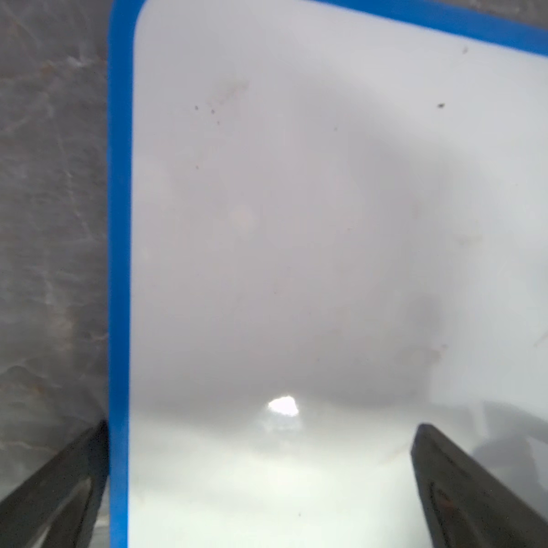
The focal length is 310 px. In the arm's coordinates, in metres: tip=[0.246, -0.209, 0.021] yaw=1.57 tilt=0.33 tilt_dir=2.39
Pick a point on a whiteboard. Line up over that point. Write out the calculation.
Whiteboard: pixel (399, 200)
Spot straight below the gripper: (247, 428)
Gap right in the image ≈ 0.044 m
Gap up in the image ≈ 0.069 m
Image right, in the arm's axes = (cos(yaw), sin(yaw)) = (cos(1.57), sin(1.57)) = (0.001, 1.000)
Image up, in the arm's axes = (-sin(yaw), cos(yaw)) = (-1.000, 0.001)
Move = gap right × image right + gap up × image up = 0.044 × (0.001, 1.000) + 0.069 × (-1.000, 0.001) = (-0.069, 0.044) m
New position = tip + move = (0.246, -0.209) + (-0.069, 0.044) = (0.177, -0.165) m
Length of the move = √((-0.069)² + 0.044²) = 0.082 m
Lined up before moving (within 0.02 m)? 0.082 ≥ 0.02, so no
